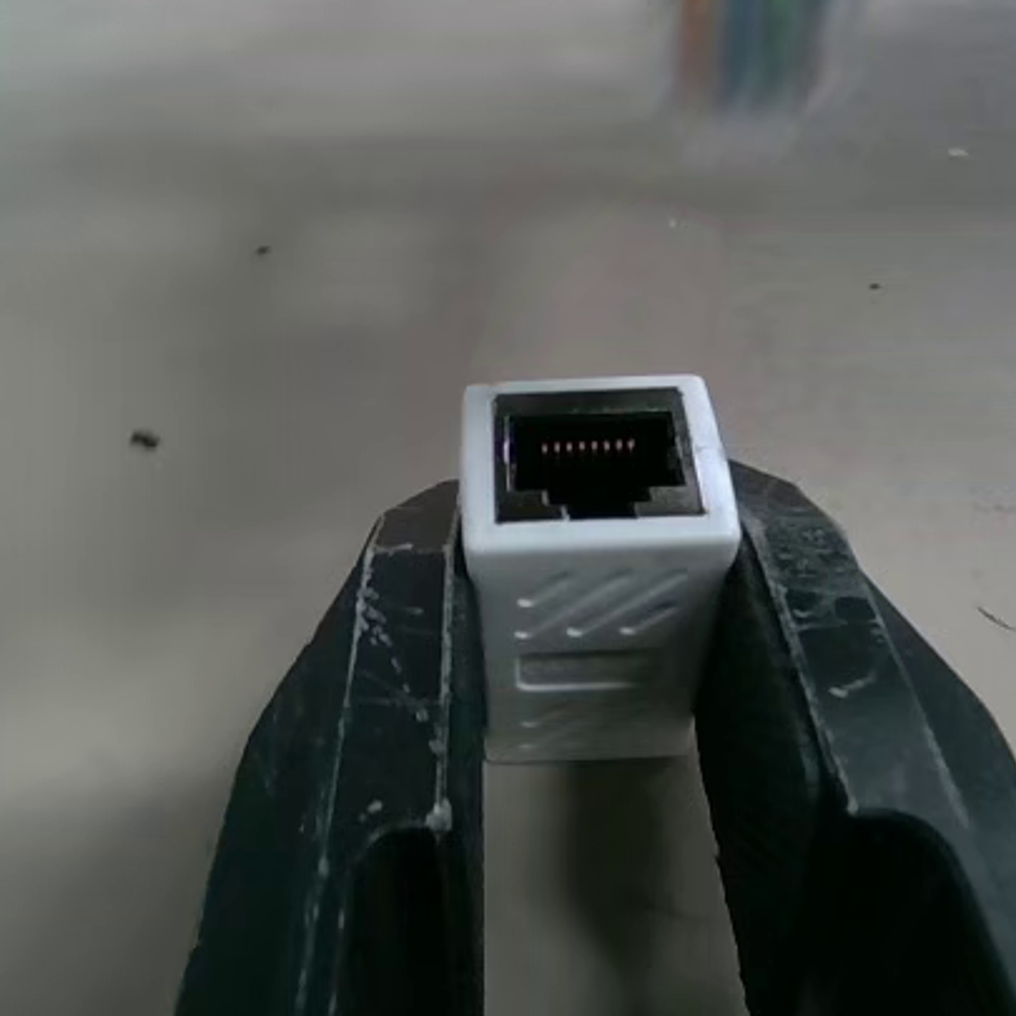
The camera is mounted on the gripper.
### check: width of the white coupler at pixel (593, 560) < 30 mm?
Yes

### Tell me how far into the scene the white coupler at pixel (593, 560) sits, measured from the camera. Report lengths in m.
0.076 m

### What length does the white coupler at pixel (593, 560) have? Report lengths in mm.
35 mm

